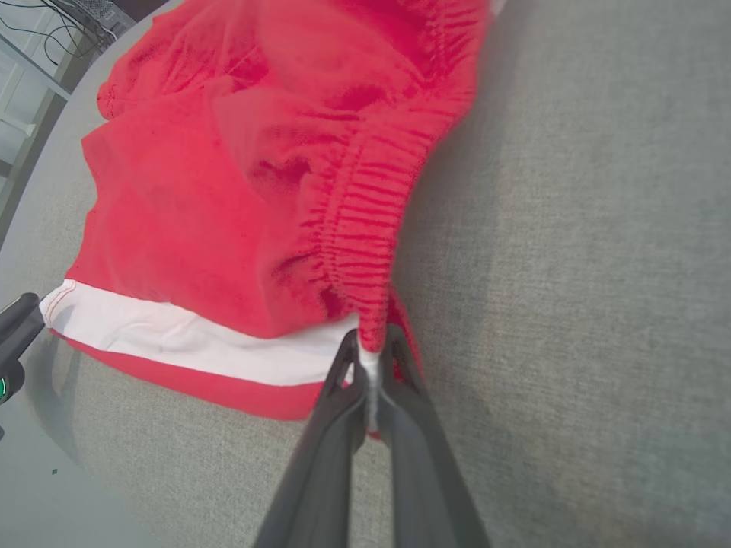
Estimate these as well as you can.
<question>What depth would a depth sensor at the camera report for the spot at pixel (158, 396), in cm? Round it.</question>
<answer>about 20cm</answer>
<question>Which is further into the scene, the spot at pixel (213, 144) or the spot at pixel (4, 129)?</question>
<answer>the spot at pixel (4, 129)</answer>
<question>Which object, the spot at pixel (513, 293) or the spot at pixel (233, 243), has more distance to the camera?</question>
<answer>the spot at pixel (233, 243)</answer>
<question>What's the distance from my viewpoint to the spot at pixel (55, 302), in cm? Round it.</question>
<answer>about 26cm</answer>
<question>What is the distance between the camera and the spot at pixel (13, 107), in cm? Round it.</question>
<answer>about 132cm</answer>
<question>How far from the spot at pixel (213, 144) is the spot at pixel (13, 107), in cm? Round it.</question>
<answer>about 175cm</answer>
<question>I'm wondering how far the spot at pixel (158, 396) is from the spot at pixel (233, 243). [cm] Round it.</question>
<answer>about 10cm</answer>
